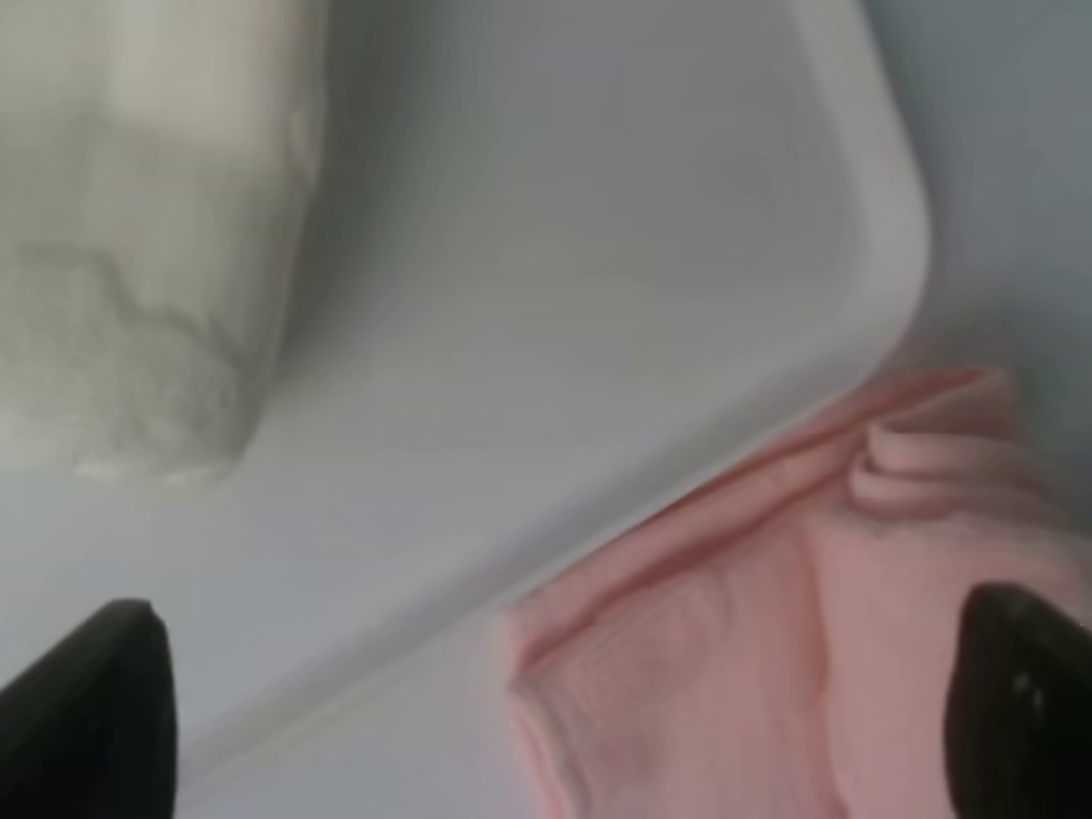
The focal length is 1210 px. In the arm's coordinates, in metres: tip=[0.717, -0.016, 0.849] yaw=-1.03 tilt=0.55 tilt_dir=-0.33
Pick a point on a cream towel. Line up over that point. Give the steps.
Cream towel: at (83, 157)
Spot straight below the gripper: (274, 478)
Gap right in the picture ≈ -0.037 m
Gap up in the picture ≈ 0.053 m
Picture right, in the arm's axes = (cos(yaw), sin(yaw)) = (cos(-1.03), sin(-1.03)) = (0.515, -0.857)
Picture up, in the arm's axes = (-sin(yaw), cos(yaw)) = (0.857, 0.515)
Move = gap right × picture right + gap up × picture up = -0.037 × (0.515, -0.857) + 0.053 × (0.857, 0.515) = (0.026, 0.059) m
New position = tip + move = (0.717, -0.016) + (0.026, 0.059) = (0.743, 0.043) m
Length of the move = √(0.026² + 0.059²) = 0.064 m
Lined up to begin with (within 0.02 m)? 0.064 ≥ 0.02, so no
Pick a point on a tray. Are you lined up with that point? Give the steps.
Tray: at (661, 259)
Spot straight below the gripper: (274, 478)
Gap right in the picture ≈ 0.079 m
Gap up in the picture ≈ 0.040 m
Picture right, in the arm's axes = (cos(yaw), sin(yaw)) = (cos(-1.03), sin(-1.03)) = (0.515, -0.857)
Picture up, in the arm's axes = (-sin(yaw), cos(yaw)) = (0.857, 0.515)
Move = gap right × picture right + gap up × picture up = 0.079 × (0.515, -0.857) + 0.040 × (0.857, 0.515) = (0.075, -0.047) m
New position = tip + move = (0.717, -0.016) + (0.075, -0.047) = (0.792, -0.063) m
Length of the move = √(0.075² + (-0.047)²) = 0.089 m
Lined up (within 0.02 m)? 0.089 ≥ 0.02, so no
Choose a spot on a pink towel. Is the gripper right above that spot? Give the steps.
Pink towel: at (763, 619)
Spot straight below the gripper: (274, 478)
Gap right in the picture ≈ 0.104 m
Gap up in the picture ≈ -0.038 m
Picture right, in the arm's axes = (cos(yaw), sin(yaw)) = (cos(-1.03), sin(-1.03)) = (0.515, -0.857)
Picture up, in the arm's axes = (-sin(yaw), cos(yaw)) = (0.857, 0.515)
Move = gap right × picture right + gap up × picture up = 0.104 × (0.515, -0.857) + (-0.038) × (0.857, 0.515) = (0.021, -0.109) m
New position = tip + move = (0.717, -0.016) + (0.021, -0.109) = (0.738, -0.125) m
Length of the move = √(0.021² + (-0.109)²) = 0.111 m
Lined up (within 0.02 m)? 0.111 ≥ 0.02, so no
